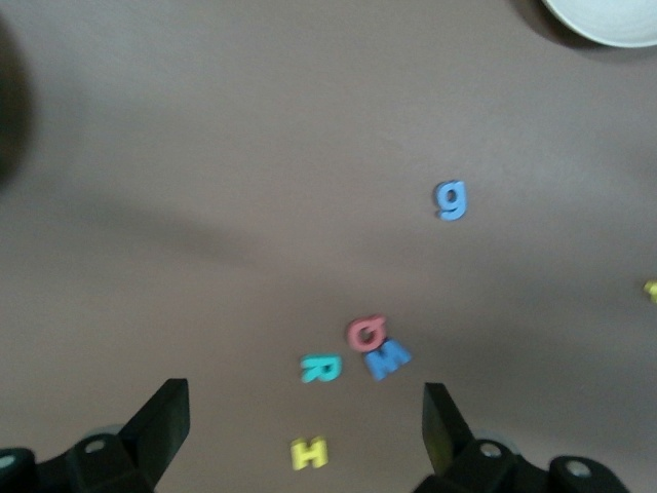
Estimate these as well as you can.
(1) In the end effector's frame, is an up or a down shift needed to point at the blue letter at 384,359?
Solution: Down.
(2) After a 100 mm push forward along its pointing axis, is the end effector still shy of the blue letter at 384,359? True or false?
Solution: True.
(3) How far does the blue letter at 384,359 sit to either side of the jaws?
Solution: Right 0.061 m.
